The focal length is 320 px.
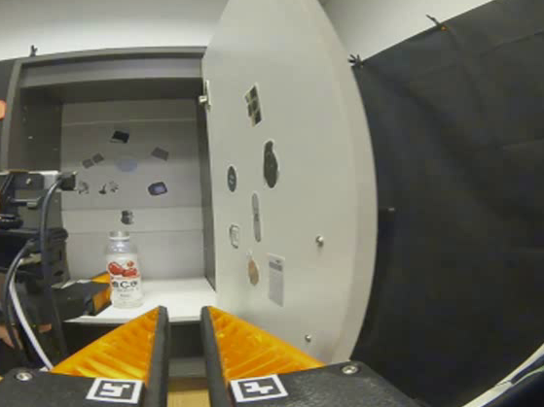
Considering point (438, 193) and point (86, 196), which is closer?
point (86, 196)

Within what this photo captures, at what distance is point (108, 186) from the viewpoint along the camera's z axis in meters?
0.778

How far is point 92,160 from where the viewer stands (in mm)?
750

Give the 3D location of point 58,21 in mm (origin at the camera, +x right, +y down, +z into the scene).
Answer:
(-1184, -1282, 1232)

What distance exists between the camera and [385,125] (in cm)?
123.5

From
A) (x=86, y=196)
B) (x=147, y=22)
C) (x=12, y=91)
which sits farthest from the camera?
(x=147, y=22)

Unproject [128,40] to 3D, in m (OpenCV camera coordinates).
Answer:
(-0.769, -1.106, 1.444)

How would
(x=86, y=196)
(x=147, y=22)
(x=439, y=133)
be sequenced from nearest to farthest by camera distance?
1. (x=86, y=196)
2. (x=439, y=133)
3. (x=147, y=22)

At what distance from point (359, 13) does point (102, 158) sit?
6.608 feet

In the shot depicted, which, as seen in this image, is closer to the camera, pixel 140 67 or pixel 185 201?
pixel 140 67

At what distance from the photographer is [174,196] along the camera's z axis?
33.59 inches

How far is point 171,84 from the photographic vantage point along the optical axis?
1.894 ft

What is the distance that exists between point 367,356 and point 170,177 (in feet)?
4.030

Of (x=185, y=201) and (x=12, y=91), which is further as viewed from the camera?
(x=185, y=201)

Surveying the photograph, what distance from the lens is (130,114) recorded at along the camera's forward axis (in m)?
0.775

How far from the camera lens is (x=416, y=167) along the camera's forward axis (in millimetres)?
1142

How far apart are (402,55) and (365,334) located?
4.456 ft

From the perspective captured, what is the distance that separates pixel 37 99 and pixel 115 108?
0.273m

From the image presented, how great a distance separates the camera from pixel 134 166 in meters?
0.801

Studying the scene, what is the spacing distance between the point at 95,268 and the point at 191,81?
0.651 m

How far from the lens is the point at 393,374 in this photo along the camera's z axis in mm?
1115

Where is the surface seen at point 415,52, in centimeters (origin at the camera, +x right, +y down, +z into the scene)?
(66.2, -67.6, 106.9)

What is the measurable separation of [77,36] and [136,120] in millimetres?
1222
